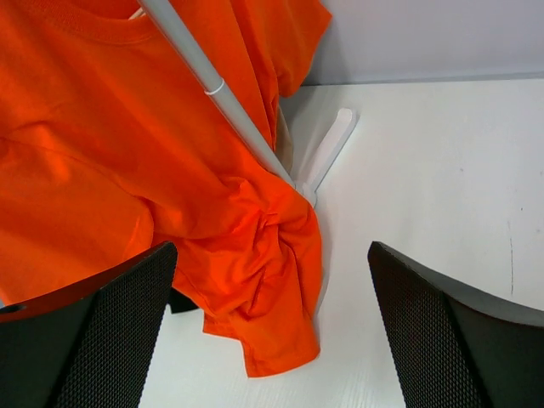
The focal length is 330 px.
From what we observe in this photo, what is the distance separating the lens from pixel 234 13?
396 millimetres

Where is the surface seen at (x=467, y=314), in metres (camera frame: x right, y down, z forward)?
(0.042, 0.024, 0.073)

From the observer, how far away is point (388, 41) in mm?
553

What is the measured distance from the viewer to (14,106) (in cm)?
24.3

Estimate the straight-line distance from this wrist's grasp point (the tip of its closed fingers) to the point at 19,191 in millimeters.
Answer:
227

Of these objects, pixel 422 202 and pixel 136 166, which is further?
pixel 422 202

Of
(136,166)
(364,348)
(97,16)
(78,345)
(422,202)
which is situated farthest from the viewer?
(422,202)

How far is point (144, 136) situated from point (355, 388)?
36.8 centimetres

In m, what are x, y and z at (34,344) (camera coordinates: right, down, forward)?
(-0.046, 0.026, 0.063)

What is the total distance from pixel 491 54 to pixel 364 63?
0.20 meters

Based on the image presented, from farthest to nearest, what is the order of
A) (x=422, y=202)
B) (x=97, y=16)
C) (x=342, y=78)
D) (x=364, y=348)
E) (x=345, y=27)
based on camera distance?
(x=342, y=78) > (x=345, y=27) > (x=422, y=202) > (x=364, y=348) > (x=97, y=16)

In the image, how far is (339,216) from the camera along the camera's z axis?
0.51 metres

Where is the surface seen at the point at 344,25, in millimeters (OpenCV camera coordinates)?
(116, -305, 555)

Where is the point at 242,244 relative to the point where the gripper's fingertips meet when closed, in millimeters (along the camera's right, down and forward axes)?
(-44, 34, 300)

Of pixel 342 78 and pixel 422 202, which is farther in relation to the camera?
pixel 342 78

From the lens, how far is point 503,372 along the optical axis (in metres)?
0.06

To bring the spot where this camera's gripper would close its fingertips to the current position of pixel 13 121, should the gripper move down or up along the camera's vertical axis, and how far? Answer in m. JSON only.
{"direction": "up", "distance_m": 0.080}

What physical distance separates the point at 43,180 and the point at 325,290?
34.8 cm

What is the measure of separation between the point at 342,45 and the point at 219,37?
297 mm

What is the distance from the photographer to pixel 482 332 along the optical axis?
0.221 feet

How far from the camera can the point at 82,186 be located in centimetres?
29.0

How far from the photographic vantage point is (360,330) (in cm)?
41.7

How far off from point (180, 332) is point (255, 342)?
0.492ft

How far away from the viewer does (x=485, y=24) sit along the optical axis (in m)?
0.48

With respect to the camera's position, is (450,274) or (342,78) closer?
(450,274)

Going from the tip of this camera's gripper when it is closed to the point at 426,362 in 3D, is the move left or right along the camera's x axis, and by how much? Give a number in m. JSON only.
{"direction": "right", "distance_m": 0.044}

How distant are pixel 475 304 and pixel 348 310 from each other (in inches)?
14.82
